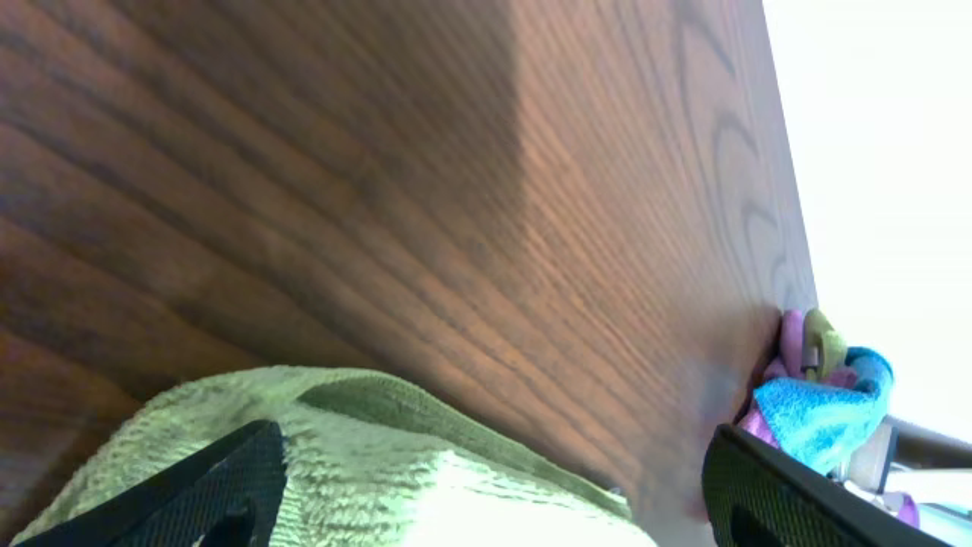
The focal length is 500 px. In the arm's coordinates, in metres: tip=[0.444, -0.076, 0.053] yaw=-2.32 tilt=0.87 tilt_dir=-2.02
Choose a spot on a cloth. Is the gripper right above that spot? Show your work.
Cloth: pixel (389, 438)
Where the gripper would land: (326, 365)
Gap right in the picture ≈ 0.008 m
Gap up in the picture ≈ -0.019 m
Picture right, in the arm's axes = (cos(yaw), sin(yaw)) = (cos(-2.32), sin(-2.32)) = (-0.681, -0.732)
Picture up, in the arm's axes = (-sin(yaw), cos(yaw)) = (0.732, -0.681)
Move = gap right × picture right + gap up × picture up = 0.008 × (-0.681, -0.732) + (-0.019) × (0.732, -0.681) = (-0.019, 0.007) m
New position = tip + move = (0.444, -0.076) + (-0.019, 0.007) = (0.425, -0.069) m
Length of the move = √((-0.019)² + 0.007²) = 0.02025 m
Lined up (within 0.02 m)? 0.02025 ≥ 0.02, so no
